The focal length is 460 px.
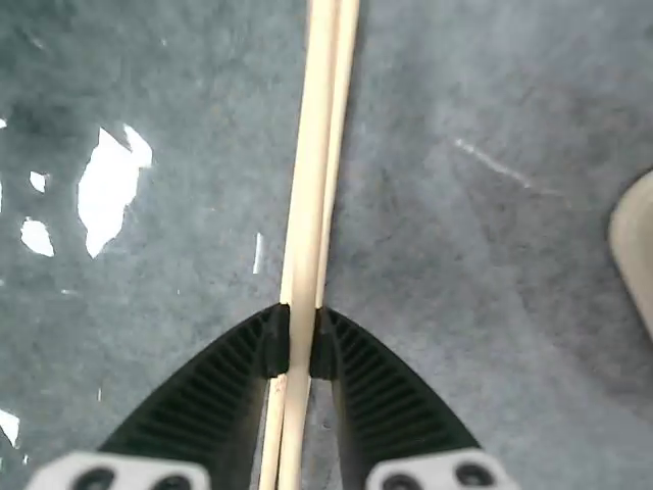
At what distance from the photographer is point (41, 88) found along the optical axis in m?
0.131

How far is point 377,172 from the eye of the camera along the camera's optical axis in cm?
13.9

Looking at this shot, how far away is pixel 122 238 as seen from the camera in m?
0.143

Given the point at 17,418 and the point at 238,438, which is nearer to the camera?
the point at 238,438

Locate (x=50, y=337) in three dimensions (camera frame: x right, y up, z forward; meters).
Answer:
(-0.094, -0.030, 0.152)

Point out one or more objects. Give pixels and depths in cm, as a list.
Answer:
- grey mat [490,123]: 13.5 cm

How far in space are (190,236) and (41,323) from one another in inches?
2.30

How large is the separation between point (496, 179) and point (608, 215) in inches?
1.48

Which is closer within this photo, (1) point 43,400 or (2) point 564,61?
(2) point 564,61

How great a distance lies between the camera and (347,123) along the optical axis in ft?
0.442

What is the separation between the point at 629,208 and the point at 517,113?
0.044 meters

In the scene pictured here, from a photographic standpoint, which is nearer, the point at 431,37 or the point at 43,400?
the point at 431,37

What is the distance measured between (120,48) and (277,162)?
5.3 centimetres

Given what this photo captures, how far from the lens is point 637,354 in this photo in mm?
156

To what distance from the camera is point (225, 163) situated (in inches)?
5.41

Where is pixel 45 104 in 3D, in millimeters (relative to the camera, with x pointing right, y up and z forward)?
(-83, 40, 132)

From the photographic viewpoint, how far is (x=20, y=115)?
0.133 meters

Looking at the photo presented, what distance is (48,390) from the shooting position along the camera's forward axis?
0.157 m
